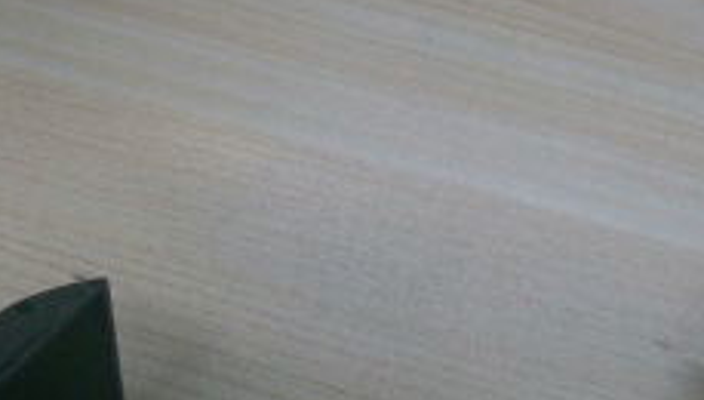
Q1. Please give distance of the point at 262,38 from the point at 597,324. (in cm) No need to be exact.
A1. 8

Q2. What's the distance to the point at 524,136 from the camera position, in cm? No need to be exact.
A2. 12

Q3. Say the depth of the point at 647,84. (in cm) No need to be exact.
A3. 13

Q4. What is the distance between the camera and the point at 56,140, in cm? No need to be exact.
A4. 12

